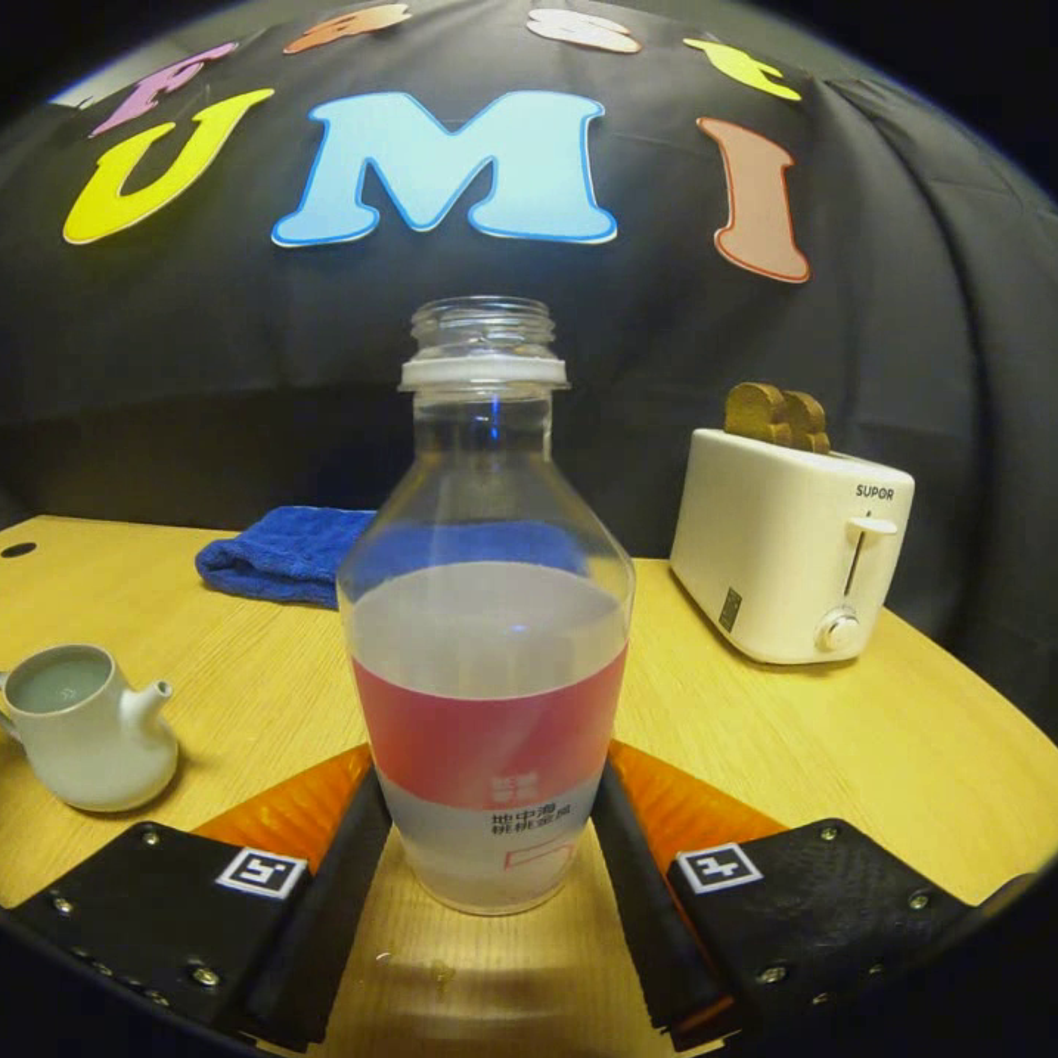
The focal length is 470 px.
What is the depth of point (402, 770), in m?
0.084
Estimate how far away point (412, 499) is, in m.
0.081
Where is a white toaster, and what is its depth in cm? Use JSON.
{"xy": [794, 514], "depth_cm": 23.4}
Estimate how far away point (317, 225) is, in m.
0.345
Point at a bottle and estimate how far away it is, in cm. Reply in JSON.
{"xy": [486, 573], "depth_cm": 7.3}
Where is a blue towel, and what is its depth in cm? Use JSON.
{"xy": [276, 565], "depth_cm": 33.1}
